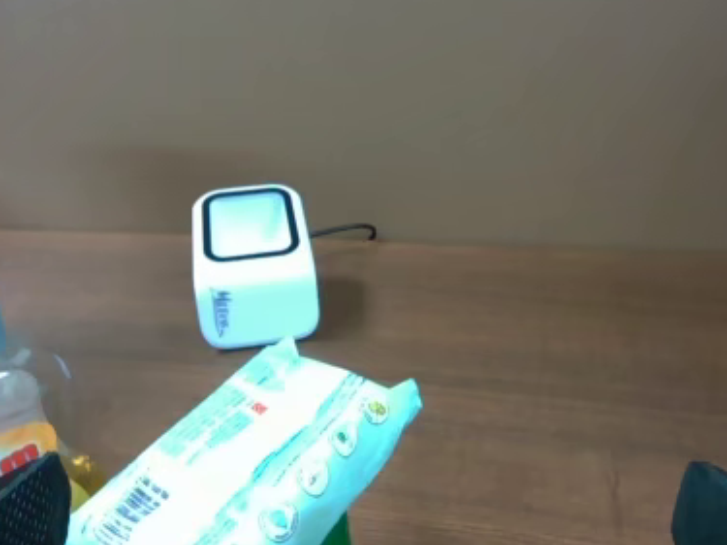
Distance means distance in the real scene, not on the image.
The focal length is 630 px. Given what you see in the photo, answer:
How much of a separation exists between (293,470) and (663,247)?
0.500 meters

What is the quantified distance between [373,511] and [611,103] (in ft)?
1.311

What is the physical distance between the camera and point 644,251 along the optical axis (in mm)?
584

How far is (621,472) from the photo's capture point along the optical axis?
0.340 meters

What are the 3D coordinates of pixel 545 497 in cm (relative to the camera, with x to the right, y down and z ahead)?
(9.5, 11.7, 32.8)

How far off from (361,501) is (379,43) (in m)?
0.387

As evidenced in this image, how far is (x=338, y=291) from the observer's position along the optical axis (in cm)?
54.0

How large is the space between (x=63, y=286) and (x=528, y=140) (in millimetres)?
445

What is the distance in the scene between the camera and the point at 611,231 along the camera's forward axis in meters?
0.591

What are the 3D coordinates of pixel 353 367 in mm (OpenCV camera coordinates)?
(-6, 66, 442)

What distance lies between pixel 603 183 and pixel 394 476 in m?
0.358

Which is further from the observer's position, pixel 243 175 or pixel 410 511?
pixel 243 175

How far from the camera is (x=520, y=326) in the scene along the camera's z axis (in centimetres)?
47.7

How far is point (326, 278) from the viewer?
56.4 centimetres

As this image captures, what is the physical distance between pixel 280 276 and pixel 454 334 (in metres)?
0.137

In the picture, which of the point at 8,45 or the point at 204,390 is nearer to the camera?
the point at 204,390

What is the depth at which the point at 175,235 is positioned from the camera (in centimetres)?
67.0

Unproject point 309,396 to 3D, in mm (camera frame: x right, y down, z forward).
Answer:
(-20, 45, 232)

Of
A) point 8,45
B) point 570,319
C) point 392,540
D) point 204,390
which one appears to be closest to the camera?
point 392,540

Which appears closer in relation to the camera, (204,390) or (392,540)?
(392,540)

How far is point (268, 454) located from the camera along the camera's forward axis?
208 mm

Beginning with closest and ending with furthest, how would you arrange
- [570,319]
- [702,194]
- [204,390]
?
[204,390] < [570,319] < [702,194]

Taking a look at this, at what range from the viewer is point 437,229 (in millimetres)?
624
